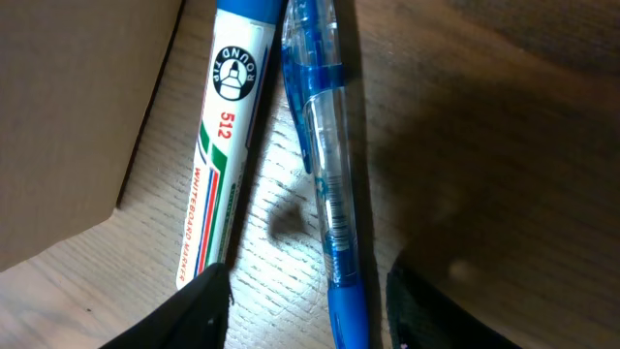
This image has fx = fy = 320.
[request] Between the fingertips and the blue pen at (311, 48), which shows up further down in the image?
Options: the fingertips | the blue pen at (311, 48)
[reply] the fingertips
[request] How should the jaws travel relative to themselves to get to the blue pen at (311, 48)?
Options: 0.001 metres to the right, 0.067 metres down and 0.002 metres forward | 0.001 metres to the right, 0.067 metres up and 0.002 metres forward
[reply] 0.001 metres to the right, 0.067 metres up and 0.002 metres forward
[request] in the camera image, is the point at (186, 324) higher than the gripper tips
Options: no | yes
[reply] no
